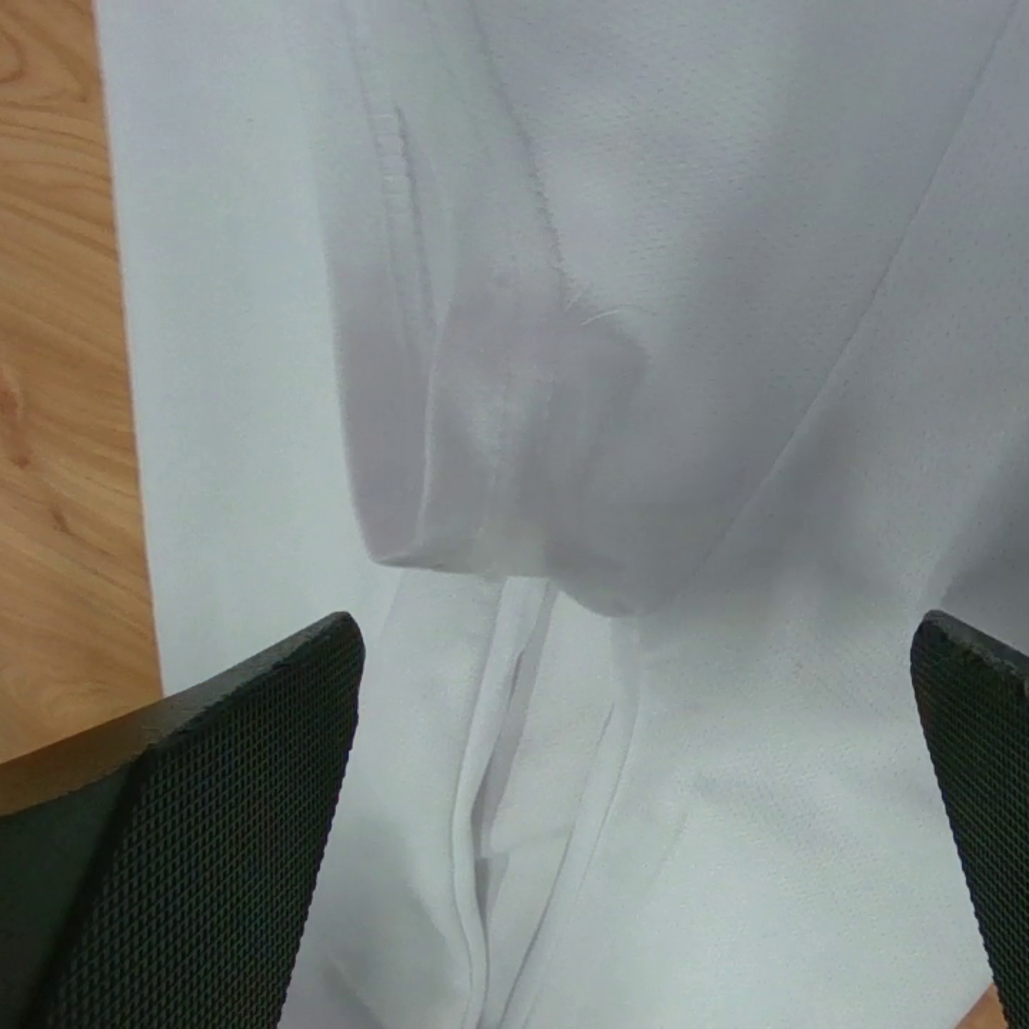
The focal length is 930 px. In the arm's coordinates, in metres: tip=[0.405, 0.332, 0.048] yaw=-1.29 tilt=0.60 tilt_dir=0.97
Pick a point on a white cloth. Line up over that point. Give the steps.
White cloth: at (858, 312)
Spot straight below the gripper: (704, 543)
Error right in the image ≈ 0.026 m
Error up in the image ≈ 0.046 m
Image right, in the arm's axes = (cos(yaw), sin(yaw)) = (cos(-1.29), sin(-1.29)) = (0.277, -0.961)
Image up, in the arm's axes = (-sin(yaw), cos(yaw)) = (0.961, 0.277)
Move = error right · image right + error up · image up = 0.026 · (0.277, -0.961) + 0.046 · (0.961, 0.277) = (0.051, -0.012) m
New position = tip + move = (0.405, 0.332) + (0.051, -0.012) = (0.456, 0.320) m
Distance to move = √(0.051² + (-0.012)²) = 0.052 m
Lined up to begin with (within 0.02 m)? 0.052 ≥ 0.02, so no
